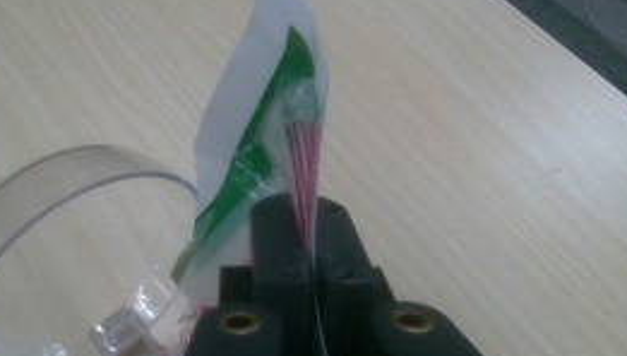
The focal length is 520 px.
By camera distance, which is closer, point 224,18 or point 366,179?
point 366,179

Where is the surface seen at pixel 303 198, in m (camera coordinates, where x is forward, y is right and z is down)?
(0.099, -0.002, 0.004)

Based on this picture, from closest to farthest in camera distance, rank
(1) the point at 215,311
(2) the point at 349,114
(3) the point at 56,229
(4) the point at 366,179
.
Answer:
1. (1) the point at 215,311
2. (3) the point at 56,229
3. (4) the point at 366,179
4. (2) the point at 349,114

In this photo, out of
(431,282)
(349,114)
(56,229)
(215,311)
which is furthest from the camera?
(349,114)

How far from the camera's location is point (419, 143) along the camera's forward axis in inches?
15.23

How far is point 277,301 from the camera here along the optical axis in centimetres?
7.9

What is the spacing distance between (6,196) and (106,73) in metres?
0.268

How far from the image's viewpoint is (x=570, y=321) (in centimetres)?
33.6

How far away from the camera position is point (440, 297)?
1.068ft

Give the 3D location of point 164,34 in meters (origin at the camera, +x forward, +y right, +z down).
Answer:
(0.392, -0.114, -0.109)

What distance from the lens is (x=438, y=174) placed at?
375mm

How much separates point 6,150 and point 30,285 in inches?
3.78

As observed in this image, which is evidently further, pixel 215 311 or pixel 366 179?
pixel 366 179

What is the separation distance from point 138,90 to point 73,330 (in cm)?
17.3

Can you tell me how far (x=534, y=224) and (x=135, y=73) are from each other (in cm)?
29.4

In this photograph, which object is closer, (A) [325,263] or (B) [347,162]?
(A) [325,263]

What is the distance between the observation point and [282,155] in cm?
11.7

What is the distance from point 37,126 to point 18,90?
3.5 centimetres

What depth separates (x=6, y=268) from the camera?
10.85 inches

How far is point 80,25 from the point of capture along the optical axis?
381mm

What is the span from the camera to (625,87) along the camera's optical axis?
4.641ft

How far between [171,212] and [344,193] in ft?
0.373

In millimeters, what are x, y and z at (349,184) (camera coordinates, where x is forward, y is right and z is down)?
(356, 23, 4)
